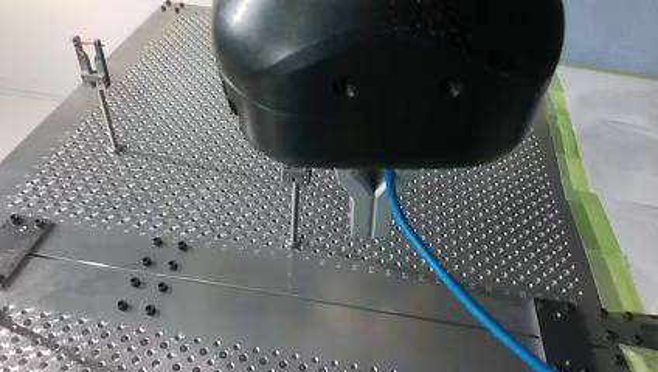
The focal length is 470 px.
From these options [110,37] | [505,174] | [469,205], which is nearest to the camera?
[469,205]

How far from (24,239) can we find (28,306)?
96 mm

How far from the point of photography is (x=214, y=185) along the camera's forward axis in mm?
647

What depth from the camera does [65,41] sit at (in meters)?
1.690

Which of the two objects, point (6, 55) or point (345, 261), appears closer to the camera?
point (345, 261)

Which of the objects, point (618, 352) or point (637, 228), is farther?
point (637, 228)

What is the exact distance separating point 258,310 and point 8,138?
1.650 m

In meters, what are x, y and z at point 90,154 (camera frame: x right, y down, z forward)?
(-0.343, -0.065, 0.667)

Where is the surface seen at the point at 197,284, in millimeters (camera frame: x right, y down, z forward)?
(-153, 94, 530)

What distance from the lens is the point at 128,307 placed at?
1.641 feet

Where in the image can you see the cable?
(446, 282)

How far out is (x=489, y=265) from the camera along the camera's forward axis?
0.598 m

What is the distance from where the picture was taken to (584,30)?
112.3 centimetres

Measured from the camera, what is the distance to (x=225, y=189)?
644 millimetres

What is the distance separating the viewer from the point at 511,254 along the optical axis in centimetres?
61.5

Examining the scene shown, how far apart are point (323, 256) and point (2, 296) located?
34.7 centimetres

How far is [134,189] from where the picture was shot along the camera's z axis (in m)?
0.628

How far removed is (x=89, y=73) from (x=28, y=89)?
158.4 cm
